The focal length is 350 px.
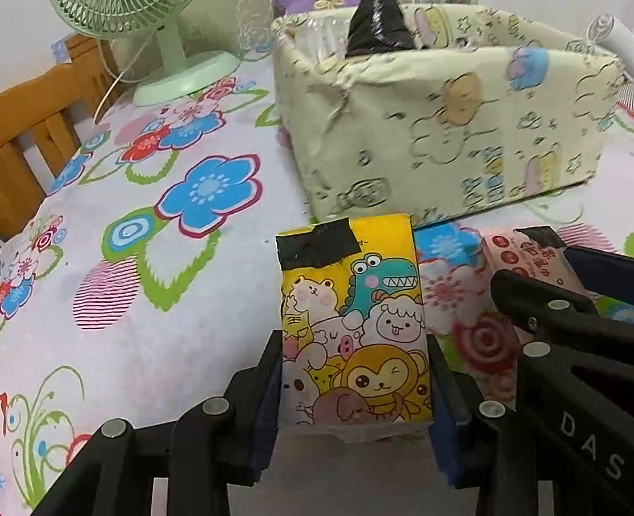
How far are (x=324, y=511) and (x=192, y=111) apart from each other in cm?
39.5

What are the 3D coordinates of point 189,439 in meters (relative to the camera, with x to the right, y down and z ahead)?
(-0.029, 0.040, 0.067)

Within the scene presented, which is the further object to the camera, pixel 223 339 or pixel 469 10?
pixel 469 10

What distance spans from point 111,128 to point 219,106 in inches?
6.71

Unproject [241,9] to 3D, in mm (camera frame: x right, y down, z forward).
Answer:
(-142, -424, 486)

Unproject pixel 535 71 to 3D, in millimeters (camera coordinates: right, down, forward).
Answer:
(99, -86, 122)

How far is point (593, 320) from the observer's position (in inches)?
2.80

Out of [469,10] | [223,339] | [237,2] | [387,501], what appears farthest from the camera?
[237,2]

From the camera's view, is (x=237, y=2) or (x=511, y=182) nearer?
(x=511, y=182)

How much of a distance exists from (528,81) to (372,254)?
0.113 m

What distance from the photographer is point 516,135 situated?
0.489ft

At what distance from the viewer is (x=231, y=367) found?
15.0cm

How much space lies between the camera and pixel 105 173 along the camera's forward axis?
300 mm

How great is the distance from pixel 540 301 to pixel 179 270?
0.182m

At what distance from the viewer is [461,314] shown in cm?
15.0

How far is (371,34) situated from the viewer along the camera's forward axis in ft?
0.549

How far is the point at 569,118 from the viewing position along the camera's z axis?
0.144 metres

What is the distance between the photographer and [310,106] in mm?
126

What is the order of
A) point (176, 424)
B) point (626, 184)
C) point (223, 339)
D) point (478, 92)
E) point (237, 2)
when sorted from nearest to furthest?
point (176, 424), point (478, 92), point (223, 339), point (626, 184), point (237, 2)

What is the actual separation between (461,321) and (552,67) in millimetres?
131

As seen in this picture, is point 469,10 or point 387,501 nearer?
point 387,501

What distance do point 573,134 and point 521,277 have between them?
11.1cm

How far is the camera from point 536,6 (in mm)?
506
